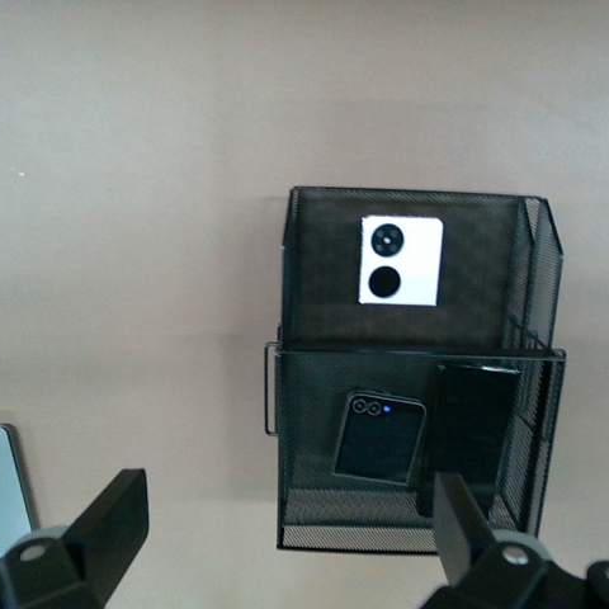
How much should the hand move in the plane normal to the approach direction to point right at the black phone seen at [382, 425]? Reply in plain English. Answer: To center the black phone seen at [382, 425] on the tool axis, the gripper moves 6.3 centimeters right and 8.0 centimeters down.
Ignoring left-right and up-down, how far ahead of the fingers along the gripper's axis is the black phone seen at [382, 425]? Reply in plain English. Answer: Along where the gripper points, the separation between its tips and the black phone seen at [382, 425] is 27.1 centimeters.
